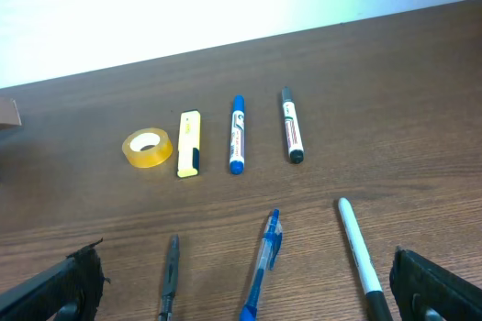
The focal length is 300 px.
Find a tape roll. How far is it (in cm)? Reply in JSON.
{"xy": [144, 157], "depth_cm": 34.5}
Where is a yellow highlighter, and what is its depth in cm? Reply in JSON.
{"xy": [189, 138], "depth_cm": 35.9}
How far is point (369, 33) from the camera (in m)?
0.534
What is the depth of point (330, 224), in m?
0.262
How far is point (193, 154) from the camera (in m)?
0.336
